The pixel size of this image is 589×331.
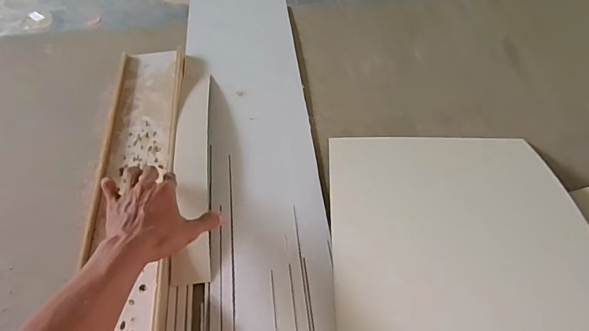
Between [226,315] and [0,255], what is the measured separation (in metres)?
0.338

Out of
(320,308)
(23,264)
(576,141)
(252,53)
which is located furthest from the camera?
(252,53)

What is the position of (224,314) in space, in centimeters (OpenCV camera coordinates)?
(-8.6, 18.1, 51.6)

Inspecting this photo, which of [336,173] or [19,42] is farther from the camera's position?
[19,42]

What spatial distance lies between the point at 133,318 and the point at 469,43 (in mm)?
750

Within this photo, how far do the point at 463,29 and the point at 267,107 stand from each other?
0.435 m

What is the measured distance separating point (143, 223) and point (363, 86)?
0.453 meters

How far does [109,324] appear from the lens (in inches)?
14.48

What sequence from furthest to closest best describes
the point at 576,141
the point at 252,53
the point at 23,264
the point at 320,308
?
the point at 252,53, the point at 576,141, the point at 23,264, the point at 320,308

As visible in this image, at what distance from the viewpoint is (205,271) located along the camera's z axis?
547mm

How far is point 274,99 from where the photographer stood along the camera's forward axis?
0.738 m

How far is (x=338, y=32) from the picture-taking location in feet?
2.786

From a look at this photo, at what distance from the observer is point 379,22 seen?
856 mm

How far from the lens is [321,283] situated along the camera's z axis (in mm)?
533

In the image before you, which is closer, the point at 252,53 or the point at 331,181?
the point at 331,181

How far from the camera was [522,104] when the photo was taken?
2.434 feet

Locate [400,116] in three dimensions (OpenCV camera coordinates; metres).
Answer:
(0.180, -0.083, 0.720)

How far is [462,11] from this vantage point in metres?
0.866

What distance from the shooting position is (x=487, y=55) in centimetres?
81.2

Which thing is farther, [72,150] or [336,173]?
[72,150]

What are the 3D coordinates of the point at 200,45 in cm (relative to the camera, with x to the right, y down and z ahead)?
(-18.5, -23.8, 83.7)

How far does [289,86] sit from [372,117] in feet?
0.520

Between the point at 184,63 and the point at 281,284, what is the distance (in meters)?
0.468
